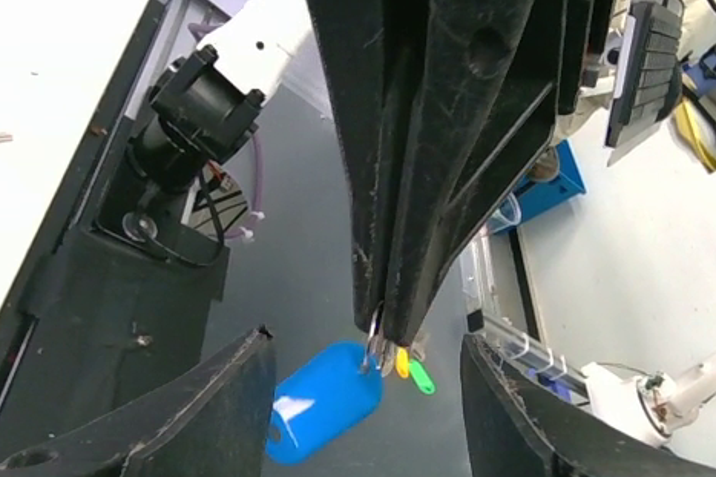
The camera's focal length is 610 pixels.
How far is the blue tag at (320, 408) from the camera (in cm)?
17.1
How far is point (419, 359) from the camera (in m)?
0.716
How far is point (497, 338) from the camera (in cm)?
85.5
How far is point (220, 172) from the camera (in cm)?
63.0
